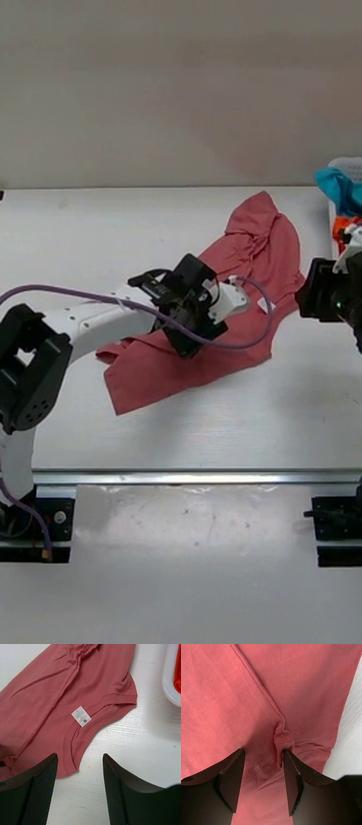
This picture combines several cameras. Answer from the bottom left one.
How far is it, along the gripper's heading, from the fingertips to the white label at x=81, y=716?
15 cm
